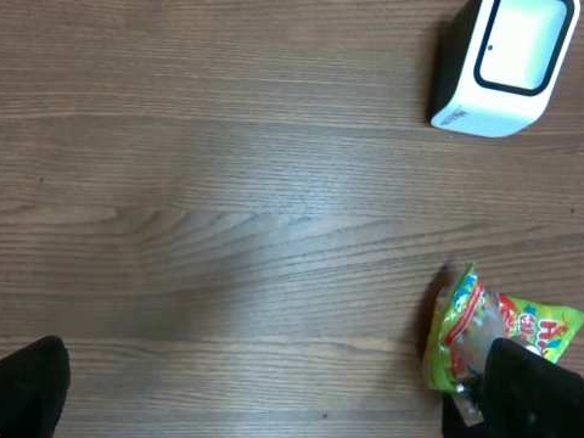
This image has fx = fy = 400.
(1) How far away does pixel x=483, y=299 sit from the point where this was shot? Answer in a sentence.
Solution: The range from the camera to pixel x=483, y=299 is 14.6 in.
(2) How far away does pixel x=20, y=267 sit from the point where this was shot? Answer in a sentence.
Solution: The range from the camera to pixel x=20, y=267 is 13.8 in.
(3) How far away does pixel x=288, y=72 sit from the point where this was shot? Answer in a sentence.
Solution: The range from the camera to pixel x=288, y=72 is 15.7 in.
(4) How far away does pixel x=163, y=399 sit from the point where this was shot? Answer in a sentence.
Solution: The range from the camera to pixel x=163, y=399 is 14.5 in.
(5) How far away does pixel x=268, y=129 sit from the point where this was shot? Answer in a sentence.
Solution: The range from the camera to pixel x=268, y=129 is 15.4 in.
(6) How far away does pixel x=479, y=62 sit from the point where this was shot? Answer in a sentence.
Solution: The range from the camera to pixel x=479, y=62 is 14.0 in.
